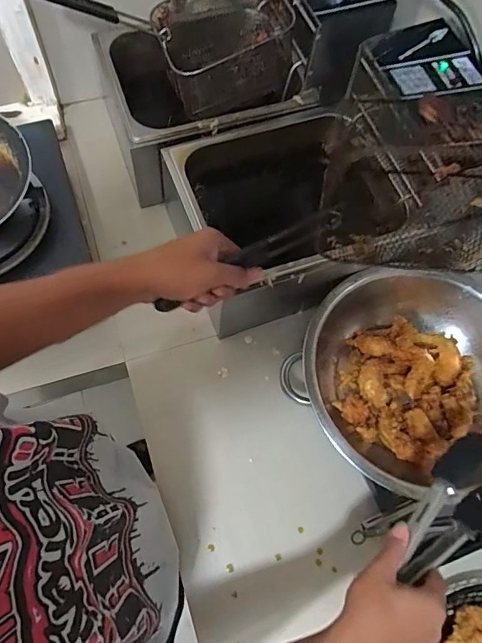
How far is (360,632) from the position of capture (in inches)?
14.98

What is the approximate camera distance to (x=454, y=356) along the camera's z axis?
27.62 inches

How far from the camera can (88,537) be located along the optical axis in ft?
0.977

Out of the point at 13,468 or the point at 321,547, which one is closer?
the point at 13,468

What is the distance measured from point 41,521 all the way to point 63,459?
4.14 inches

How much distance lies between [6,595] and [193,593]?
441 mm

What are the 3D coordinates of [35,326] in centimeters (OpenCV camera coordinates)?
(-18.5, 0.5, 37.5)

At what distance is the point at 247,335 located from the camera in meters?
0.737

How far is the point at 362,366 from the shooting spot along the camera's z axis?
27.59 inches

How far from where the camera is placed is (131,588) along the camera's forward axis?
0.362 meters

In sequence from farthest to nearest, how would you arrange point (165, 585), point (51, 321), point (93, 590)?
point (165, 585) > point (51, 321) > point (93, 590)

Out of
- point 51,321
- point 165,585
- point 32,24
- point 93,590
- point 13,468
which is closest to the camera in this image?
point 13,468

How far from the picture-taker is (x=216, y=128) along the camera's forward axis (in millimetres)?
714

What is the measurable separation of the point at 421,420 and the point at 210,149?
1.697ft

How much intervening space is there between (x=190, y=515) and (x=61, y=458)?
33.9cm

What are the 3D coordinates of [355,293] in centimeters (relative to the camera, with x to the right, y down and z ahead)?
(17.2, -4.1, 69.0)

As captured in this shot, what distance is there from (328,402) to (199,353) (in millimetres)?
218

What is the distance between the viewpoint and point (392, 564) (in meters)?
0.425

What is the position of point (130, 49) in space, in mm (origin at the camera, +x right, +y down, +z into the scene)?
(-208, -499, 806)

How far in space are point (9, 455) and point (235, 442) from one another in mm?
452

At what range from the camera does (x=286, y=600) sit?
59.0cm

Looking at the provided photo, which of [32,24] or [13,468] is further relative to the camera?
[32,24]

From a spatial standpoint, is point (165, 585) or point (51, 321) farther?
point (165, 585)
